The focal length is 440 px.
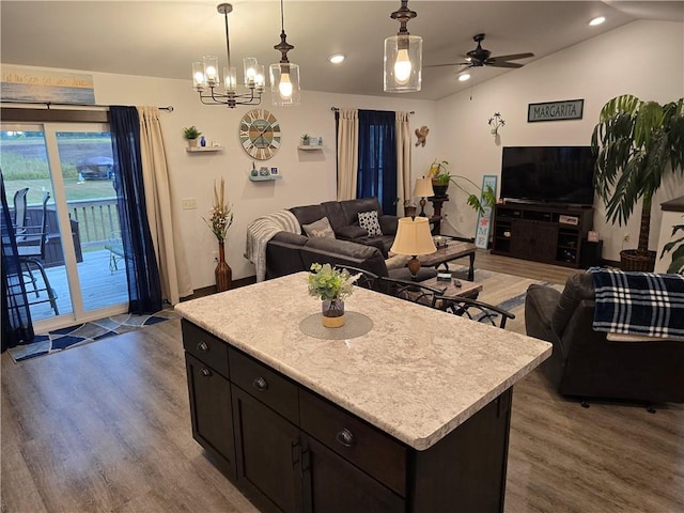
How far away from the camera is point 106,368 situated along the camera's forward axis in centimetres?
364

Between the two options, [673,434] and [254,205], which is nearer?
[673,434]

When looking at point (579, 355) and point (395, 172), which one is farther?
point (395, 172)

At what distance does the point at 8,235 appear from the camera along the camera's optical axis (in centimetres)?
389

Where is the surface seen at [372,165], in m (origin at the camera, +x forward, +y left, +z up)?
(7.16, -0.49, 1.48)

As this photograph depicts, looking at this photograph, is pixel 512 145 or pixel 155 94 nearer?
pixel 155 94

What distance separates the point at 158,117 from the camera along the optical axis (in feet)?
15.3

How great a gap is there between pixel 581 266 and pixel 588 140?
1.80m

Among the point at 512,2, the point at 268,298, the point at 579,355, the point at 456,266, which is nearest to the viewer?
the point at 268,298

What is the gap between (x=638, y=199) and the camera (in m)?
5.59

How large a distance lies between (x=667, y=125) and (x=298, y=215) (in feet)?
14.8

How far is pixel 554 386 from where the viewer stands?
311cm

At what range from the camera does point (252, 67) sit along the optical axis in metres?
3.03

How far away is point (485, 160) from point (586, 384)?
17.5ft

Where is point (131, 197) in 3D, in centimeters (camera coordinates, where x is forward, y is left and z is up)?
(454, 216, 61)

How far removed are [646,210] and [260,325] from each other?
5.35 m

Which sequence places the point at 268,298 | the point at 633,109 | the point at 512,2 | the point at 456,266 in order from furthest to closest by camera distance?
the point at 456,266 → the point at 633,109 → the point at 512,2 → the point at 268,298

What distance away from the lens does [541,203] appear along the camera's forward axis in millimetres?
6699

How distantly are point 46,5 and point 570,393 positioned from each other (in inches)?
175

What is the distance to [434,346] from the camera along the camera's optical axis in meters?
1.76

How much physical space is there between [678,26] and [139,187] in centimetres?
653

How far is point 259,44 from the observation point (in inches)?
167

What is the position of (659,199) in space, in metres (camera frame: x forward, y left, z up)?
(5.75, -4.15, 0.75)
